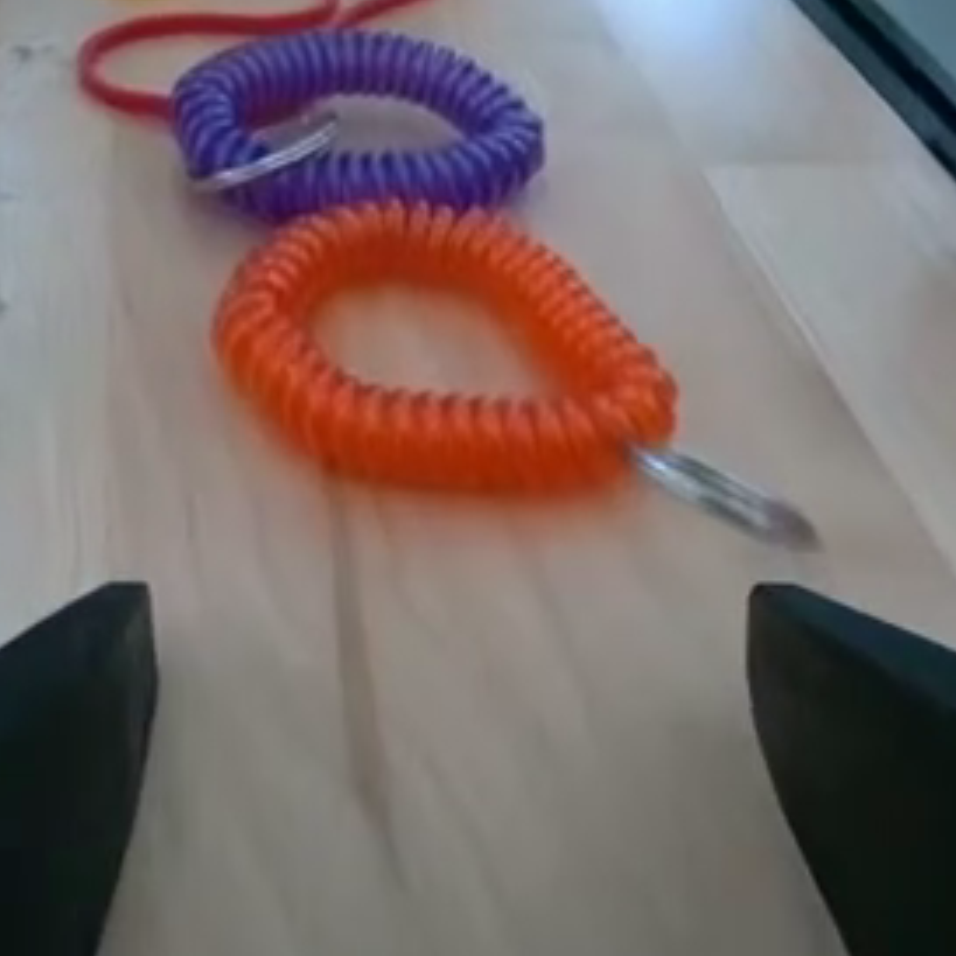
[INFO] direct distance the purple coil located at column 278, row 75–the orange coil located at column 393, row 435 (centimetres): 7.6
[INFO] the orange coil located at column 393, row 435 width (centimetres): 5.2
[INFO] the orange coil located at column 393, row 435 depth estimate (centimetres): 12.7
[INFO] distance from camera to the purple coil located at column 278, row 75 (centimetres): 17.6
